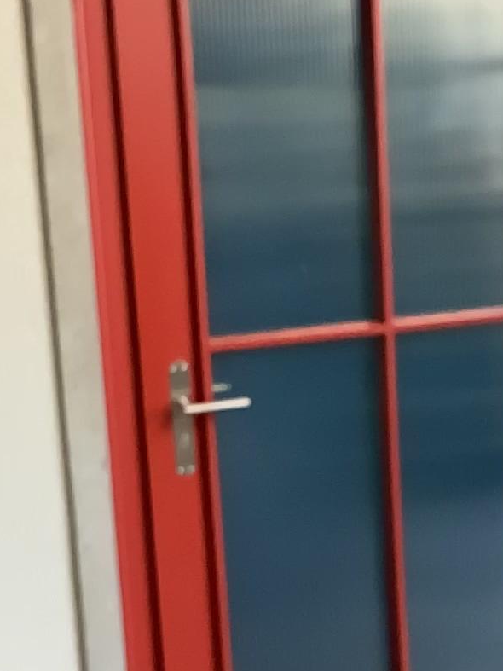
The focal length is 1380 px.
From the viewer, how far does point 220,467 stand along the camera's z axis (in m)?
2.76

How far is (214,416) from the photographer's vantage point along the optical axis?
8.98 ft

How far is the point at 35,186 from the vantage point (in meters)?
2.53

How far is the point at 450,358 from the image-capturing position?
3081 millimetres

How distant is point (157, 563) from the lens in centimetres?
277

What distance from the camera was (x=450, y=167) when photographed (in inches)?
120

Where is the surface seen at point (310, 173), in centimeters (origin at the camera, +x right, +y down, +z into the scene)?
(12, -32, 277)

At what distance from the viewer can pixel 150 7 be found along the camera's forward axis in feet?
8.57

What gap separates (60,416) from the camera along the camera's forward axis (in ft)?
8.55

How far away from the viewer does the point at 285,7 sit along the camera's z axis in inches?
106
